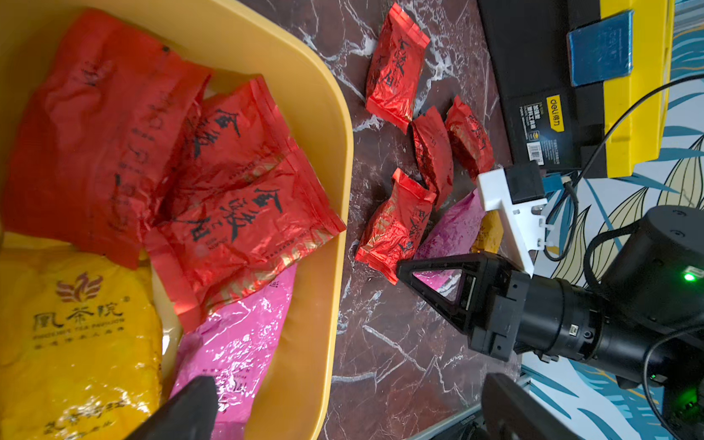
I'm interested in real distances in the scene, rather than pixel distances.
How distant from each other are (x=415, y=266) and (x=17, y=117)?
272mm

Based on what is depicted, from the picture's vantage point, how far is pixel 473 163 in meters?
0.368

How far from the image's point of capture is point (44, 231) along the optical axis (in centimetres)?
12.6

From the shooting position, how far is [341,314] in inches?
10.67

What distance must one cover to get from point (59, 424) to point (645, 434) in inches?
32.54

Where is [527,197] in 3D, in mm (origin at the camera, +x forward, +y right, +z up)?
(235, 145, 17)

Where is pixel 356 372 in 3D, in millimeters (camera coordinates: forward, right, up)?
(289, 5, -149)

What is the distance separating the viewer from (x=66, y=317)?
122 mm

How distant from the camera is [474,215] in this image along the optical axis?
13.75 inches

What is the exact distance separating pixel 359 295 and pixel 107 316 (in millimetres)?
201

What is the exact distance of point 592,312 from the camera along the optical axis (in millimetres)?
216

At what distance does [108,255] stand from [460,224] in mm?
317

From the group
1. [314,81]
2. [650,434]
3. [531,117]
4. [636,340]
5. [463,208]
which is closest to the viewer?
[314,81]

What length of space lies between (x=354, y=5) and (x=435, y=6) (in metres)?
0.137

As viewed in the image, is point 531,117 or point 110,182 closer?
point 110,182

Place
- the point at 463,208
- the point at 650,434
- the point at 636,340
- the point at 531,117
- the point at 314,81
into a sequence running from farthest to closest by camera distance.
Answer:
1. the point at 650,434
2. the point at 531,117
3. the point at 463,208
4. the point at 636,340
5. the point at 314,81

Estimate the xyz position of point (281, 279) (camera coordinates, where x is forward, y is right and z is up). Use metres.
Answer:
(0.187, -0.047, -0.038)

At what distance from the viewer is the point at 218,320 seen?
164 millimetres

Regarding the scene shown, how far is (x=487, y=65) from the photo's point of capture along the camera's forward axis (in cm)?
43.5

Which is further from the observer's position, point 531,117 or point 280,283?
point 531,117

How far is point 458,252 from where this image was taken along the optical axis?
0.341 metres

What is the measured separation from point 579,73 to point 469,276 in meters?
0.315

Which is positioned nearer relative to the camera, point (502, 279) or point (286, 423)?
point (286, 423)
